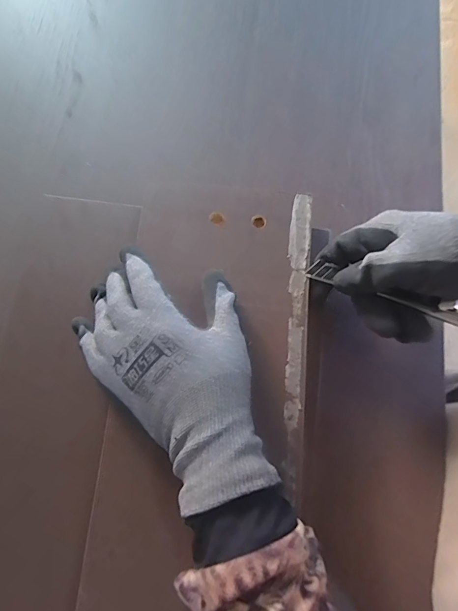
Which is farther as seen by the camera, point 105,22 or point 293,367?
point 105,22

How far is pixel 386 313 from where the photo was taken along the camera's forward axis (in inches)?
11.14

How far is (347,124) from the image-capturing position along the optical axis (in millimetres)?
396

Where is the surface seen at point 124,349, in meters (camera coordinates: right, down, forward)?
(-0.071, 0.029, 0.257)

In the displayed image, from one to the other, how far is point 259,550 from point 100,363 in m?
0.154

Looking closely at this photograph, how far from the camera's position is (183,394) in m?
0.235

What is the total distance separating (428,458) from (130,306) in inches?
10.49

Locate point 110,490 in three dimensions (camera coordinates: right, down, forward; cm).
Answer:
(-8.2, 12.7, 26.1)

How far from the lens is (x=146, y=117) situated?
1.268ft

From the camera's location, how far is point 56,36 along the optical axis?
420mm

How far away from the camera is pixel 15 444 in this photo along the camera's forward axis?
328mm

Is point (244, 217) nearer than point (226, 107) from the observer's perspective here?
Yes

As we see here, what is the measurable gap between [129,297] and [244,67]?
0.979 ft

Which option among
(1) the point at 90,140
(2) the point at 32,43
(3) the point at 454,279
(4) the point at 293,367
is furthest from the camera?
(2) the point at 32,43

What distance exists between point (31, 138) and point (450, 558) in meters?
0.515

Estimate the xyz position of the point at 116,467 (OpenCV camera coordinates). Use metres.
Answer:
(-0.078, 0.112, 0.263)

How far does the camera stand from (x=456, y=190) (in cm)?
137.1

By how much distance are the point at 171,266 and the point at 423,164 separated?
0.911ft

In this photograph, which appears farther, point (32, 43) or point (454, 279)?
point (32, 43)

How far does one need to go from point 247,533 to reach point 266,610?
0.035 m

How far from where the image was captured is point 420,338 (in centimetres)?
27.6

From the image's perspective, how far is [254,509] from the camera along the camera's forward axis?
0.210m

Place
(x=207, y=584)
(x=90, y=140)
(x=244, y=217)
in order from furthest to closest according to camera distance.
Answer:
(x=90, y=140)
(x=244, y=217)
(x=207, y=584)
